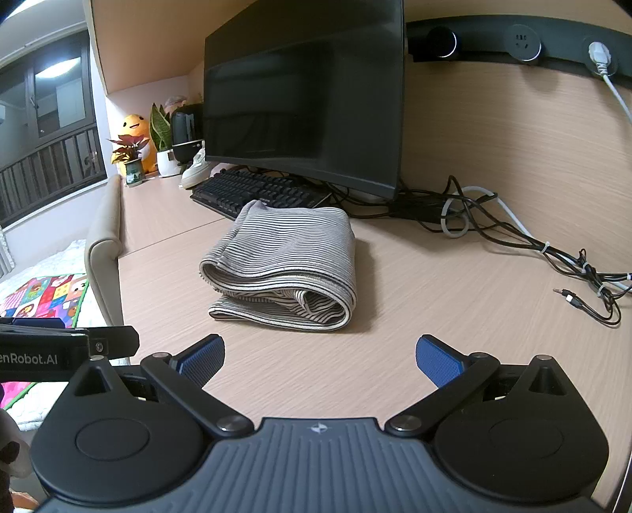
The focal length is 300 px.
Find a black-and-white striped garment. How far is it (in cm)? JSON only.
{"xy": [281, 268], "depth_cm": 27.4}
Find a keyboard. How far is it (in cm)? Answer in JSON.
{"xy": [229, 189], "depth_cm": 63.4}
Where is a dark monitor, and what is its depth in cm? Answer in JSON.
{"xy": [303, 81], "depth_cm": 40.2}
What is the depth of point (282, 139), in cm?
49.1
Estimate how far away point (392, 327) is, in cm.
28.1
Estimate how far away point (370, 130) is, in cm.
33.9
